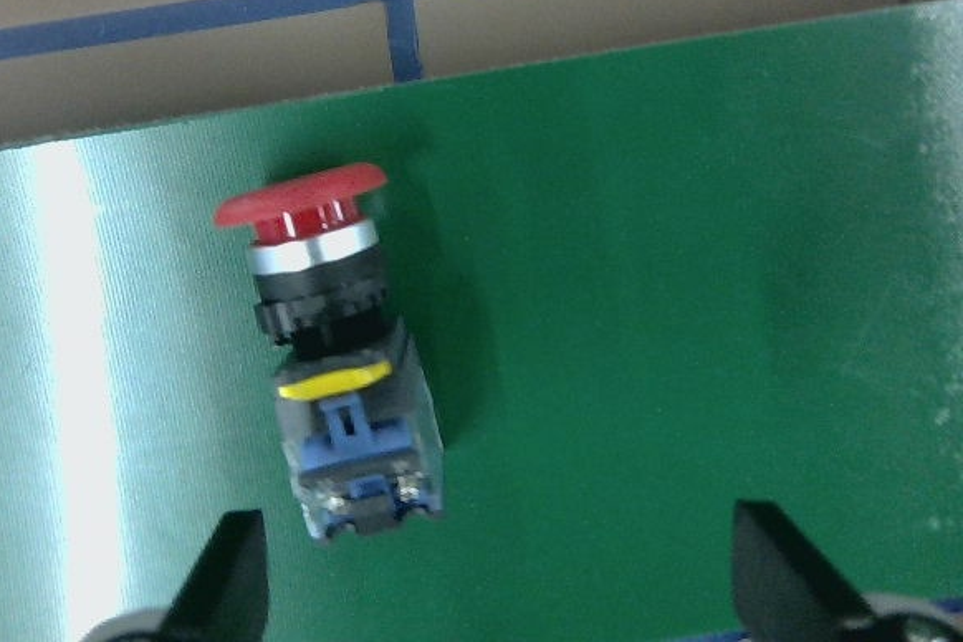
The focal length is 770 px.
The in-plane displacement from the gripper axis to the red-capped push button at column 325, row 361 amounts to 37 mm to the left and 31 mm up.
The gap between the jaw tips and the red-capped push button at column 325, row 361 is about 50 mm.
